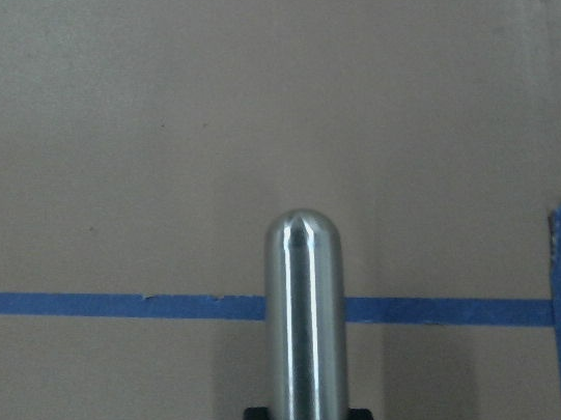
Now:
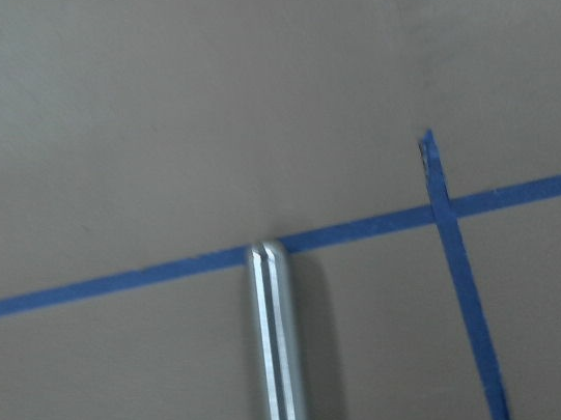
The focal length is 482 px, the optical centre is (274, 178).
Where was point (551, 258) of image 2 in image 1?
out of view
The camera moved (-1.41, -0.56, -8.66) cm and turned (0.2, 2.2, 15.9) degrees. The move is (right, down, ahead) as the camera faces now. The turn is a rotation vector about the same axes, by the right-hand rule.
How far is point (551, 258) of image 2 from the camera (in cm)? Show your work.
Match in image 1: out of view, so can't triangulate
Depth ≈ 24.9 cm
